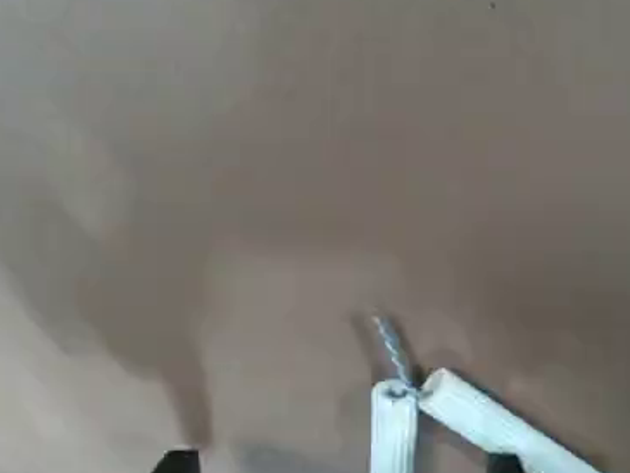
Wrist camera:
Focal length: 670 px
Operator: Depth of the spot at pixel [278, 209] from the viewer?
Options: 153.8 cm | 70.1 cm | 14.6 cm | 31.9 cm
Robot: 14.6 cm
Operator: Depth of the spot at pixel [259, 415] from the viewer?
Options: 16.3 cm | 29.0 cm | 5.1 cm | 9.1 cm
Robot: 16.3 cm
Operator: Depth of the spot at pixel [270, 435] from the viewer?
Options: 8.6 cm | 16.4 cm | 4.5 cm | 2.3 cm
Robot: 16.4 cm
Operator: Depth of the spot at pixel [240, 71] from the viewer?
Options: 13.7 cm | 7.6 cm
Robot: 13.7 cm
